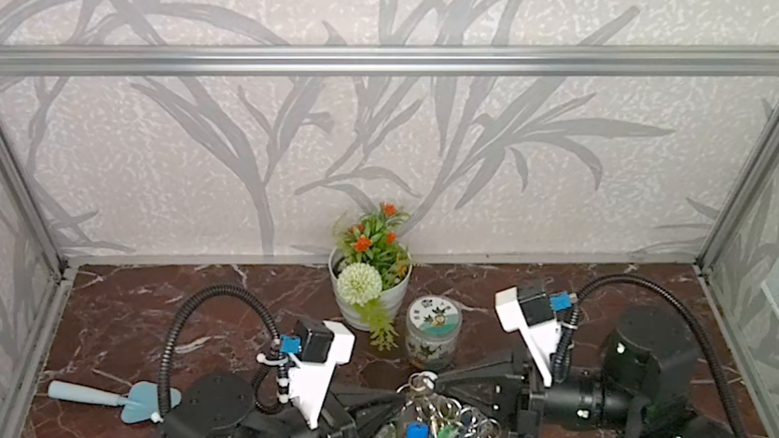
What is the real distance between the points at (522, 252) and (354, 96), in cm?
45.4
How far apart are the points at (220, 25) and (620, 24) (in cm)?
55.8
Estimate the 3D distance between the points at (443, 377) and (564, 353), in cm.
11.9
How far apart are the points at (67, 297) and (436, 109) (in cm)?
71.2
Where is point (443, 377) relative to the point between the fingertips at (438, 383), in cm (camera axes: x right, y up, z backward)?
0.5, 0.6, 0.7
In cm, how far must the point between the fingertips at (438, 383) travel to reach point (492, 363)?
5.7
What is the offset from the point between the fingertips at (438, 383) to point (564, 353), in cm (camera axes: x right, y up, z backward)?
10.8, 3.3, 6.0
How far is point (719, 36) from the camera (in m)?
0.97
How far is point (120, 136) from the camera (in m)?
1.09
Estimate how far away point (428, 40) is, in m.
0.97
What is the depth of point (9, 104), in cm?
103.7
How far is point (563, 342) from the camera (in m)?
0.63
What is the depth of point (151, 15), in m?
0.94
